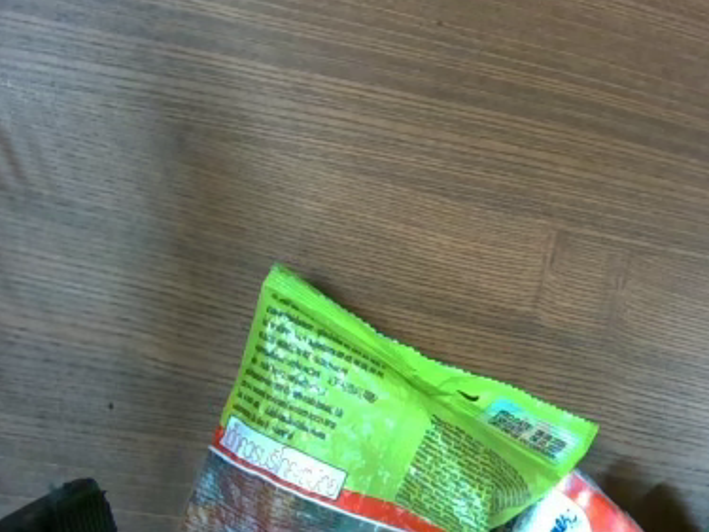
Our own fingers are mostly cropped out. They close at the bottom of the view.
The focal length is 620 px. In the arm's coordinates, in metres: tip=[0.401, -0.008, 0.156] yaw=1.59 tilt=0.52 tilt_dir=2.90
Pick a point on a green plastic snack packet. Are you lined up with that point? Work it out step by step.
Green plastic snack packet: at (384, 453)
Spot straight below the gripper: (364, 402)
Error right in the image ≈ 0.007 m
Error up in the image ≈ -0.019 m
Image right, in the arm's axes = (cos(yaw), sin(yaw)) = (cos(1.59), sin(1.59)) = (-0.019, 1.000)
Image up, in the arm's axes = (-sin(yaw), cos(yaw)) = (-1.000, -0.019)
Move = error right * image right + error up * image up = 0.007 * (-0.019, 1.000) + (-0.019) * (-1.000, -0.019) = (0.019, 0.007) m
New position = tip + move = (0.401, -0.008) + (0.019, 0.007) = (0.420, -0.001) m
Length of the move = sqrt(0.019^2 + 0.007^2) = 0.02025 m
Lined up (within 0.02 m)? 0.02025 >= 0.02, so no
